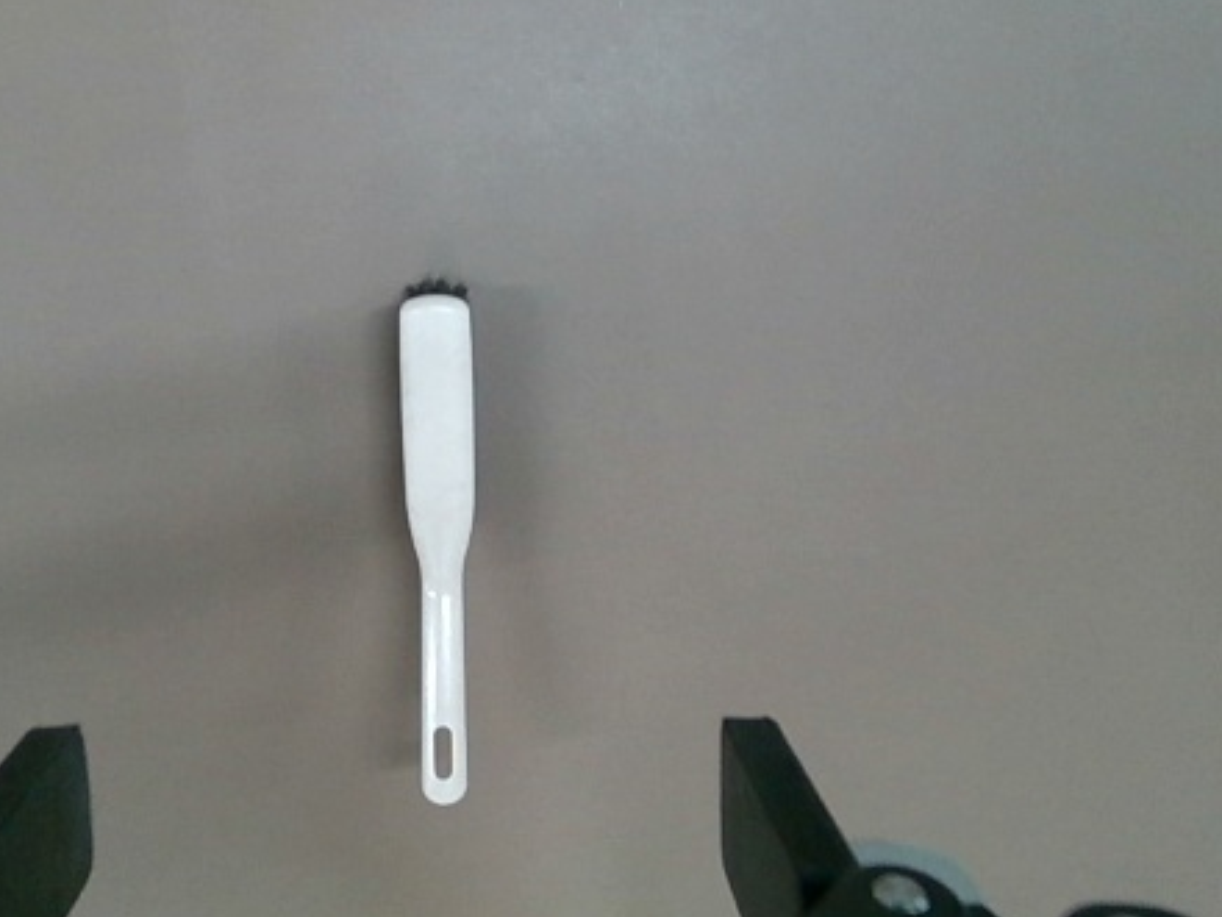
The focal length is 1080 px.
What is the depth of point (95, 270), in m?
0.612
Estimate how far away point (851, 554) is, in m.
0.656
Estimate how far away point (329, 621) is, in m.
0.653
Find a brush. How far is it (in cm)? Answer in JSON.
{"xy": [440, 515], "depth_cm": 60.4}
